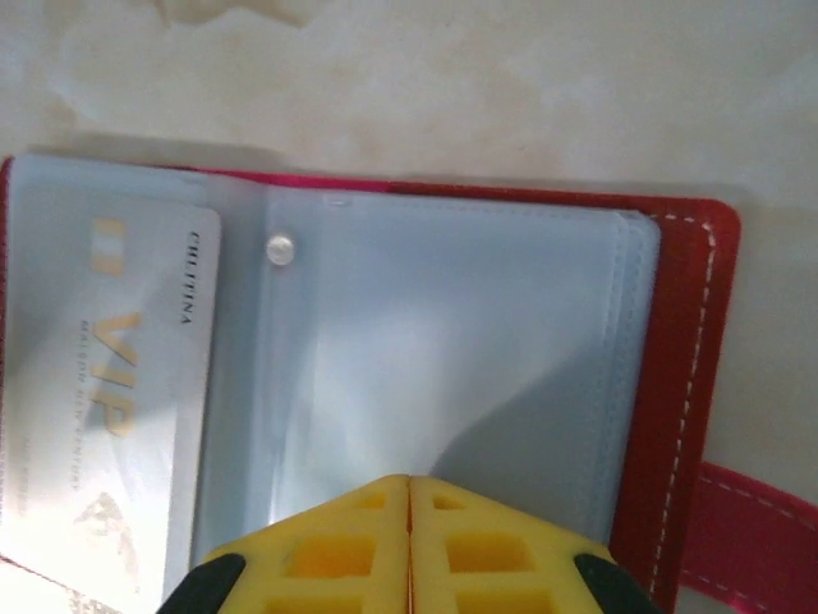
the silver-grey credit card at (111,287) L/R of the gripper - Left.
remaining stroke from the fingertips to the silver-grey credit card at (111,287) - 1.1 in.
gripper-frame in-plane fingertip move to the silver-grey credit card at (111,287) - 2.4 in left / 1.3 in up.
